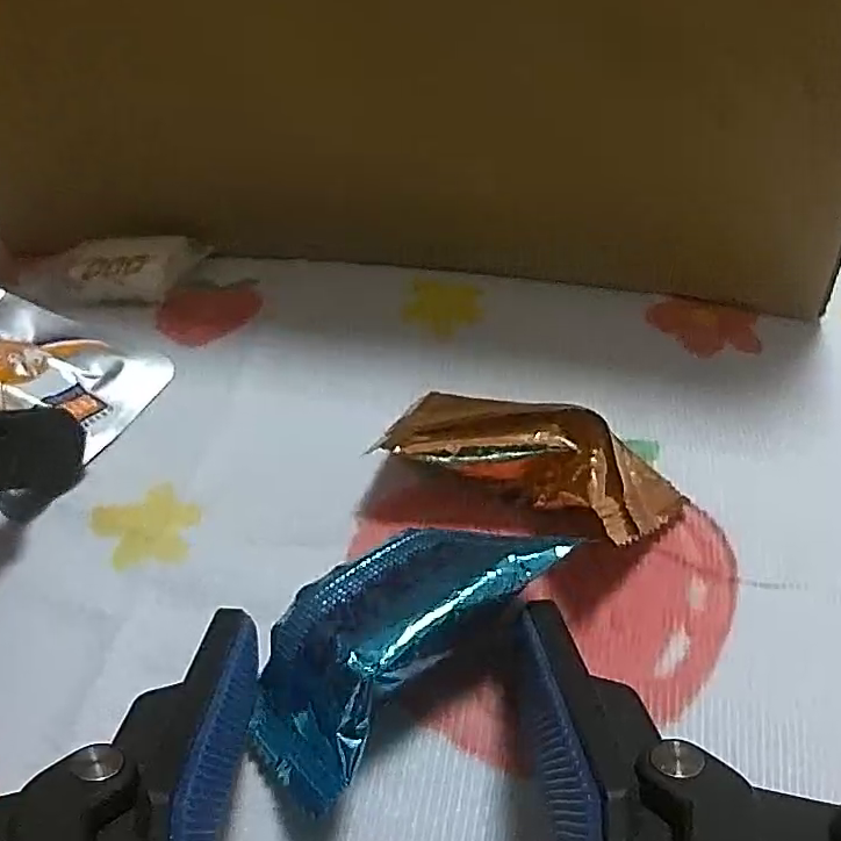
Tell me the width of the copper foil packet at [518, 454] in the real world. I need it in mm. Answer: Probably around 21 millimeters.
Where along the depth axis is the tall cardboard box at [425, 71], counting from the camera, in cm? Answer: 16.5 centimeters, roughly.
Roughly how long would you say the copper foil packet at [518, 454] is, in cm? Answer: Approximately 6.4 centimeters.
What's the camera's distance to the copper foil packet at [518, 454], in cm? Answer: Roughly 13.7 centimeters.
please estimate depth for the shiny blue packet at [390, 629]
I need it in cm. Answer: Roughly 10.8 centimeters from the viewpoint.
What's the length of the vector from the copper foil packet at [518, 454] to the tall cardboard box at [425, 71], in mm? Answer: Estimated: 102 millimeters.
